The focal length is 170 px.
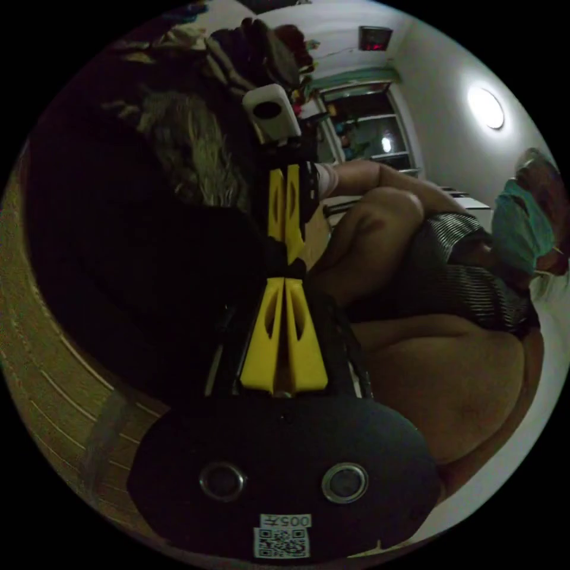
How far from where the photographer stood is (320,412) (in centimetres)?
4.8

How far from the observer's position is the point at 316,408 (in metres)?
0.049
